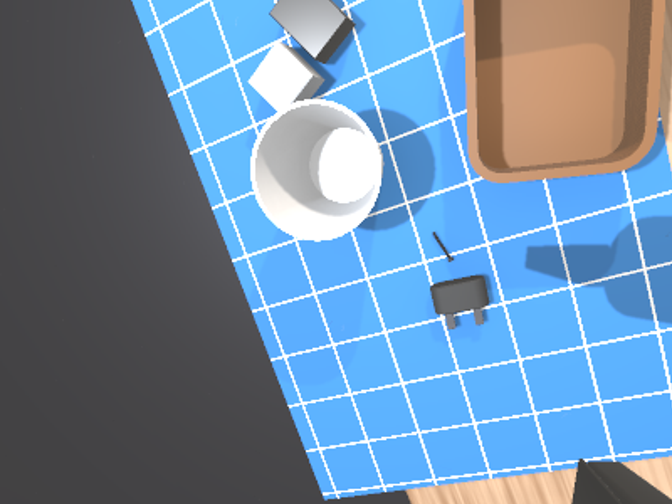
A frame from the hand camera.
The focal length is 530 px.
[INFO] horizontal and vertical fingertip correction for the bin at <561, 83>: right by 18.0 cm and up by 10.4 cm
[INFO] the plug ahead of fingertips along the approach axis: 32.3 cm
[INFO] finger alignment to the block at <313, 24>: right by 0.9 cm and up by 14.5 cm
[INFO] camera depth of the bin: 36.6 cm
